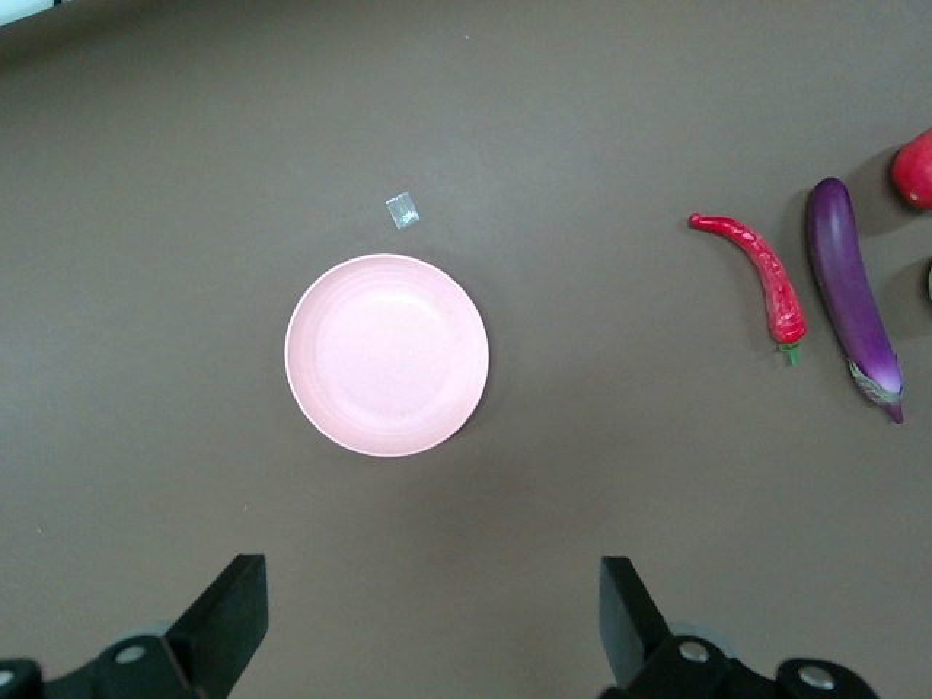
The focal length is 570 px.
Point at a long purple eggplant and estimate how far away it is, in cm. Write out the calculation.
Pixel: (855, 299)
Edges: (817, 186), (882, 408)
Apparent span = sqrt((882 - 817)**2 + (408 - 186)**2) = 231 px
Real span ~ 22.9 cm
Depth = focal length * real span / apparent span = 570 * 22.9 / 231 = 56.5 cm
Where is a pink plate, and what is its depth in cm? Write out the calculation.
Pixel: (388, 356)
Edges: (284, 355), (488, 355)
Apparent span = 488 - 284 = 204 px
Real span ~ 19.7 cm
Depth = focal length * real span / apparent span = 570 * 19.7 / 204 = 55.0 cm
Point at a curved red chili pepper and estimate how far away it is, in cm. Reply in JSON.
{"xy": [779, 294], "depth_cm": 53.8}
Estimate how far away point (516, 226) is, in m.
0.553
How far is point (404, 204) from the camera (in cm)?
55.2
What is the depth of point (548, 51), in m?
0.533
